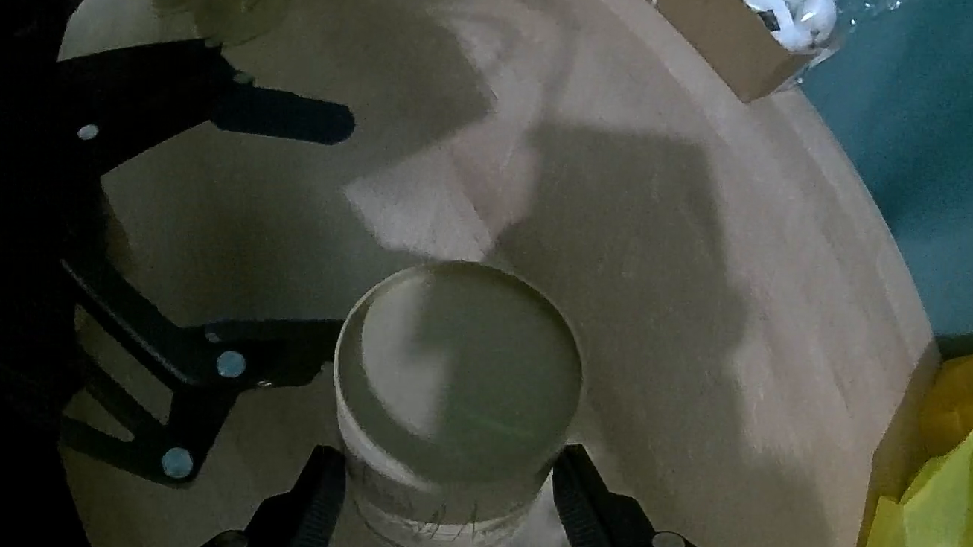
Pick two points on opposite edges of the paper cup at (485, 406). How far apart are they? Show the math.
True size ≈ 5.0 cm
Opposite edges: (339, 420), (579, 398)
Size in the image = √((579 - 339)² + (420 - 398)²) = 241 px
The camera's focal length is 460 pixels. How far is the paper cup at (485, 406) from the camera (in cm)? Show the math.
Depth = focal length × true size / size in the image = 460 × 5.0 / 241 = 9.5 cm
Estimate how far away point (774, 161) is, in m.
0.243
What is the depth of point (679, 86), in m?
0.247
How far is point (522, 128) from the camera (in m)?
0.224
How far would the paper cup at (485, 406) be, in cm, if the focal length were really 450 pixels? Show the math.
Depth = focal length × true size / size in the image = 450 × 5.0 / 241 = 9.3 cm
